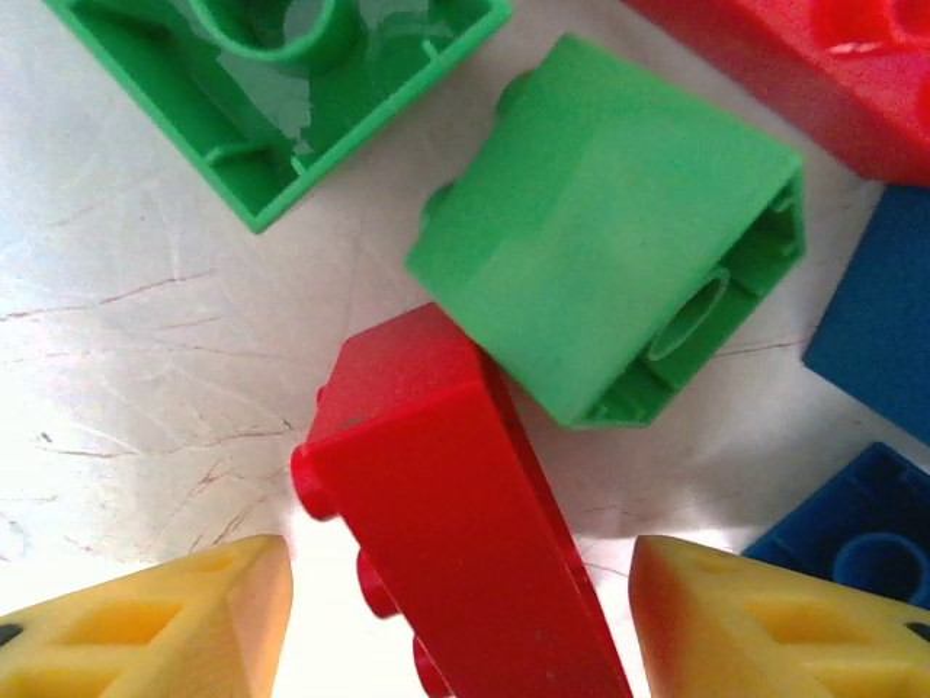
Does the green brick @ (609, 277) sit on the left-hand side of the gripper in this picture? No.
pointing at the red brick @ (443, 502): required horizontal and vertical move Left: 0.2 cm, up: 3.2 cm.
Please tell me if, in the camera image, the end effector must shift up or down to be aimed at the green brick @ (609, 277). Up.
